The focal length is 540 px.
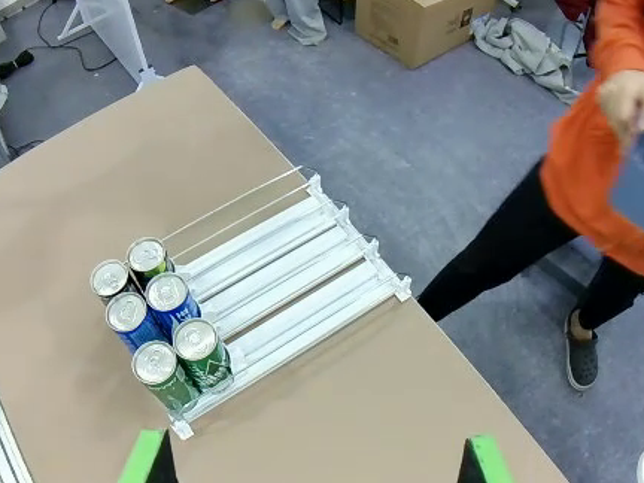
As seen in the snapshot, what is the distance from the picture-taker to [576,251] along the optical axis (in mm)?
1849

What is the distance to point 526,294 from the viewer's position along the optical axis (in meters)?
1.780

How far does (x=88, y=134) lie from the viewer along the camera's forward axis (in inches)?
37.68

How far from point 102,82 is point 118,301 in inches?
82.25

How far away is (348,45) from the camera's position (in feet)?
8.105

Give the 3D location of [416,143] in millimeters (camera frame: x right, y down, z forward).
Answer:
(382, -399, 2128)

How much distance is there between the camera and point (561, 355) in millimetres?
1657

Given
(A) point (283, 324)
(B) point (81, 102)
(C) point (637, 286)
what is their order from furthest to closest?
1. (B) point (81, 102)
2. (C) point (637, 286)
3. (A) point (283, 324)

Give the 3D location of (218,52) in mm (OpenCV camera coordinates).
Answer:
(-488, -913, 2439)

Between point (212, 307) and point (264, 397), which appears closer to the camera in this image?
point (264, 397)

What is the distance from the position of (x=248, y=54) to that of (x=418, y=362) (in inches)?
81.57

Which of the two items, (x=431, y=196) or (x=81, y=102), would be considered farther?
(x=81, y=102)

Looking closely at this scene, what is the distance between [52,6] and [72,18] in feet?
1.446

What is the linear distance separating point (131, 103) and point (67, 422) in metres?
0.627

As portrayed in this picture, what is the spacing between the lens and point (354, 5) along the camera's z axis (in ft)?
8.364

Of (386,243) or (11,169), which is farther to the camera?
(386,243)

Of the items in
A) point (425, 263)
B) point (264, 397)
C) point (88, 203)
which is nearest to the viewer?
point (264, 397)

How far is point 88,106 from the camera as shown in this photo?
225.6 centimetres

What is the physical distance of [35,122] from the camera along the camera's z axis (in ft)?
7.264

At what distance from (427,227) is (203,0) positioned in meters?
1.812

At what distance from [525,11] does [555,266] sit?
5.639 ft

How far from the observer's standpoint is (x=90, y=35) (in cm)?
258.4

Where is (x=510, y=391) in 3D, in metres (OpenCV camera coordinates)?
(0.607, 0.468, 1.594)
